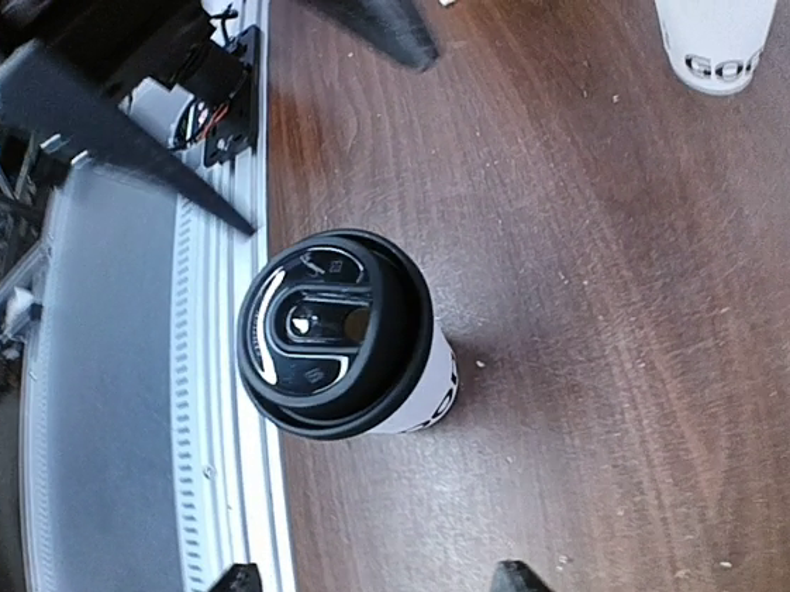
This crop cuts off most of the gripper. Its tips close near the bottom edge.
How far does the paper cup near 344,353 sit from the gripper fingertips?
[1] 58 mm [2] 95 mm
2
